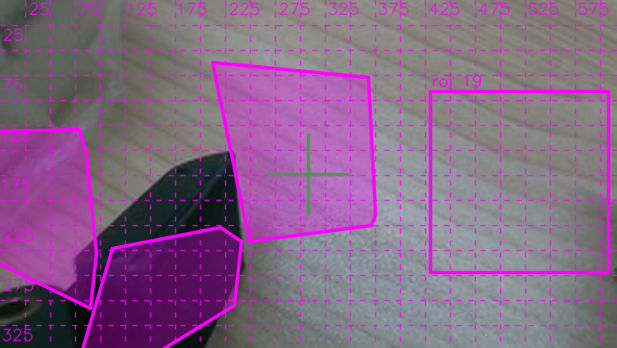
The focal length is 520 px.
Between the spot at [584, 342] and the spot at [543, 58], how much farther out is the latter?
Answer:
It's 0.022 meters farther away.
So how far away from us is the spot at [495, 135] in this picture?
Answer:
0.112 meters from the camera.
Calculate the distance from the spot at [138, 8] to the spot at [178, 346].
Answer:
That's roughly 0.098 meters.
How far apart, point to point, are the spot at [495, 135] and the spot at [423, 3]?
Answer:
I get 0.040 meters.
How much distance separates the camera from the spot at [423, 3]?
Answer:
I'd say 0.128 meters.
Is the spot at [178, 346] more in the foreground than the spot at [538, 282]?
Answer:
yes
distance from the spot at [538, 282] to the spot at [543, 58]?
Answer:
Around 0.053 meters, point to point.
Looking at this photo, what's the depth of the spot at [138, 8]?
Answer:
Around 0.141 meters.
